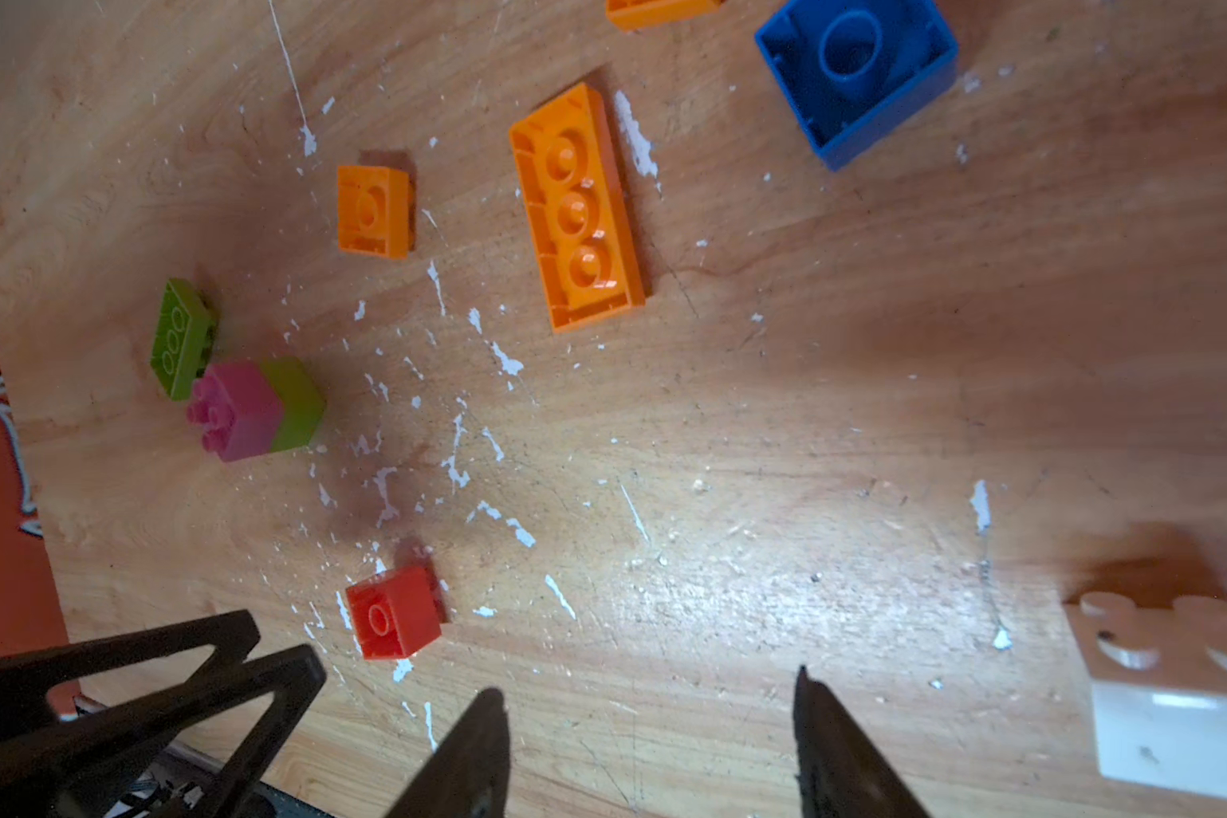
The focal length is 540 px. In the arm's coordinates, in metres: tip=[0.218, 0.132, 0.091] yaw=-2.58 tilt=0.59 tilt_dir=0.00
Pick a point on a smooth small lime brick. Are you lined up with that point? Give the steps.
Smooth small lime brick: at (292, 386)
Spot straight below the gripper: (785, 546)
Error right in the picture ~ -0.244 m
Error up in the picture ~ 0.031 m
Picture right, in the arm's axes = (cos(yaw), sin(yaw)) = (cos(-2.58), sin(-2.58)) = (-0.846, -0.533)
Picture up, in the arm's axes = (-sin(yaw), cos(yaw)) = (0.533, -0.846)
Move = error right * picture right + error up * picture up = -0.244 * (-0.846, -0.533) + 0.031 * (0.533, -0.846) = (0.223, 0.104) m
Target = tip + move = (0.218, 0.132) + (0.223, 0.104) = (0.441, 0.236) m
Length of the move = sqrt(0.223**2 + 0.104**2) = 0.246 m
Lined up (within 0.02 m)? 0.246 >= 0.02, so no
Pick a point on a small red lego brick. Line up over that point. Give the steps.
Small red lego brick: at (394, 602)
Spot straight below the gripper: (785, 546)
Error right in the picture ~ -0.160 m
Error up in the picture ~ -0.050 m
Picture right, in the arm's axes = (cos(yaw), sin(yaw)) = (cos(-2.58), sin(-2.58)) = (-0.846, -0.533)
Picture up, in the arm's axes = (-sin(yaw), cos(yaw)) = (0.533, -0.846)
Move = error right * picture right + error up * picture up = -0.160 * (-0.846, -0.533) + (-0.050) * (0.533, -0.846) = (0.109, 0.128) m
Target = tip + move = (0.218, 0.132) + (0.109, 0.128) = (0.327, 0.260) m
Length of the move = sqrt(0.109**2 + 0.128**2) = 0.168 m
Lined up to begin with (within 0.02 m)? 0.168 >= 0.02, so no
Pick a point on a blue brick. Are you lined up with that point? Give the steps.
Blue brick: at (856, 47)
Spot straight below the gripper: (785, 546)
Error right in the picture ~ 0.016 m
Error up in the picture ~ 0.122 m
Picture right, in the arm's axes = (cos(yaw), sin(yaw)) = (cos(-2.58), sin(-2.58)) = (-0.846, -0.533)
Picture up, in the arm's axes = (-sin(yaw), cos(yaw)) = (0.533, -0.846)
Move = error right * picture right + error up * picture up = 0.016 * (-0.846, -0.533) + 0.122 * (0.533, -0.846) = (0.051, -0.112) m
Target = tip + move = (0.218, 0.132) + (0.051, -0.112) = (0.269, 0.020) m
Length of the move = sqrt(0.051**2 + (-0.112)**2) = 0.123 m
Lined up (within 0.02 m)? 0.123 >= 0.02, so no
